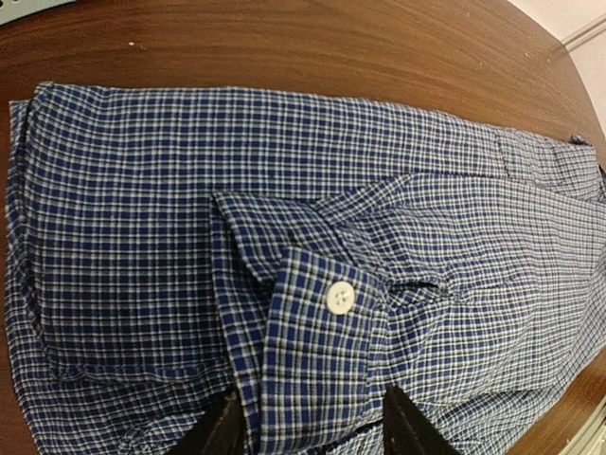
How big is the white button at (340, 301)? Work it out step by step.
Physical size: about 1.1 cm
Edge pixels: (340, 282), (340, 314)
Size in the image = 314 - 282 = 32 px
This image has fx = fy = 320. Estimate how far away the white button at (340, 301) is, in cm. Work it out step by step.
Distance = focal length * physical size / size in the image = 320 * 1.1 / 32 = 11.0 cm
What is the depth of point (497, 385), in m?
0.18
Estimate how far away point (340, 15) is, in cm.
21.5
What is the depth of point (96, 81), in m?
0.14
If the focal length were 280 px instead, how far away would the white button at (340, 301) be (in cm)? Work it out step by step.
Distance = focal length * physical size / size in the image = 280 * 1.1 / 32 = 9.6 cm
